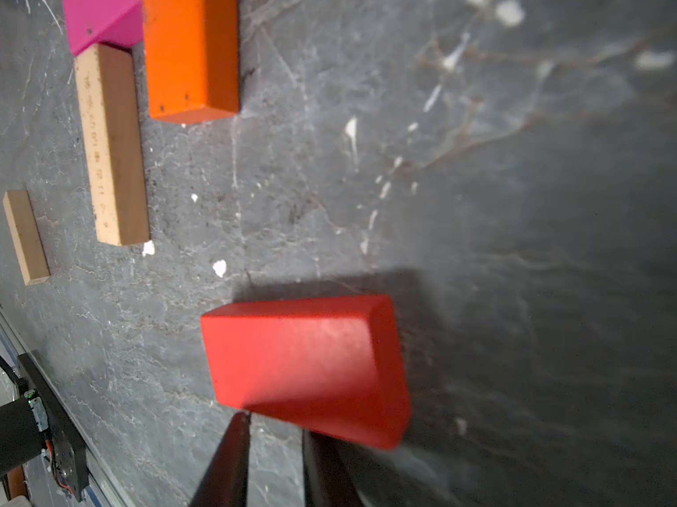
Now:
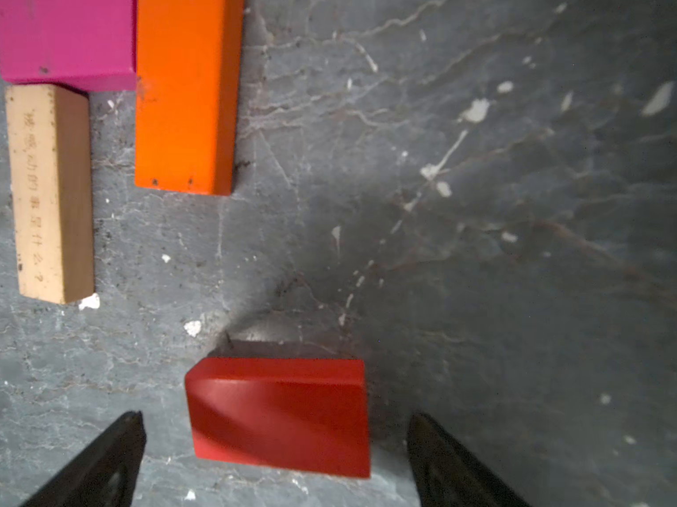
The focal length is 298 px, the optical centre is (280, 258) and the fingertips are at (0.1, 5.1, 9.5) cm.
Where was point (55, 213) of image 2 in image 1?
[108, 163]
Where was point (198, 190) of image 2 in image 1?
[195, 106]
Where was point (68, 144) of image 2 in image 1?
[114, 98]
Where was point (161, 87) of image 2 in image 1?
[158, 2]
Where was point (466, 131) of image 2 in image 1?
out of view
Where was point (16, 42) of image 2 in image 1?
[74, 15]
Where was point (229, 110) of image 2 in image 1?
[225, 9]
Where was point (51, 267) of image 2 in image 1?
[111, 213]
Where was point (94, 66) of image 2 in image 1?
[117, 9]
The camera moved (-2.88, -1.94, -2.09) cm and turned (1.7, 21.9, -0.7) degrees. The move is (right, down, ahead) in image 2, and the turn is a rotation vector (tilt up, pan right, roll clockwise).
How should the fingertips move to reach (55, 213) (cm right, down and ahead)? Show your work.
In image 1: (108, 163)
Lens distortion: small
With the camera's turn undone = (108, 163) rotated by (-1.7, -21.9, 0.7) degrees = (-94, 133)
Shift in x = -94 − 55 = -149 px
Pixels from centre = -94 − 280 = -374 px
Depth = (focal length × move right − pixels from centre × move ahead) / shift = (298 × (-2.88) − (-374) × (-2.09)) / (-149) = (-858.24 − 781.66) / (-149) = -1639.9 / (-149) = 11.0 cm
Right of the camera ≈ -8.3 cm
Down from the camera ≈ -1.5 cm
From the fingertips = (right, down, depth) − fingertips = (-8.3, -1.5, 11.0) − (0.1, 5.1, 9.5) = (-8.4, -6.6, 1.5) cm
Between the fingers? no
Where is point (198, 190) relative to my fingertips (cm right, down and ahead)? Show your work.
In image 1: (195, 106)
Lens distortion: small
With the camera's turn undone = (195, 106) rotated by (-1.7, -21.9, 0.7) degrees = (54, 84)
Shift in x = 54 − 198 = -144 px
Pixels from centre = 54 − 280 = -226 px
Depth = (focal length × move right − pixels from centre × move ahead) / shift = (298 × (-2.88) − (-226) × (-2.09)) / (-144) = (-858.24 − 472.34) / (-144) = -1330.58 / (-144) = 9.2 cm
Right of the camera = (x − centre x) × depth / focal length = (198 − 280) × 9.2 / 298 = -2.5 cm
Down from the camera = (y − centre y) × depth / focal length = (190 − 258) × 9.2 / 298 = -2.1 cm
From the fingertips = (right, down, depth) − fingertips = (-2.5, -2.1, 9.2) − (0.1, 5.1, 9.5) = (-2.6, -7.2, -0.3) cm
Between the fingers? no
